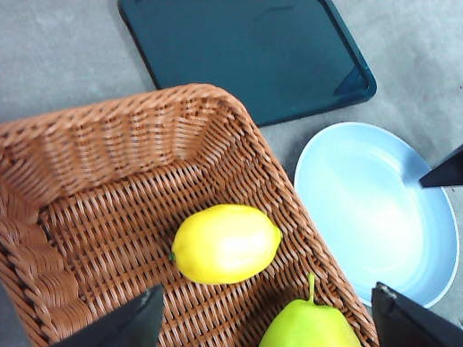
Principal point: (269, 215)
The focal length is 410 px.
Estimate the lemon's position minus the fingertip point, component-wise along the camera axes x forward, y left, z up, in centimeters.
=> 14.1, 2.8, 0.8
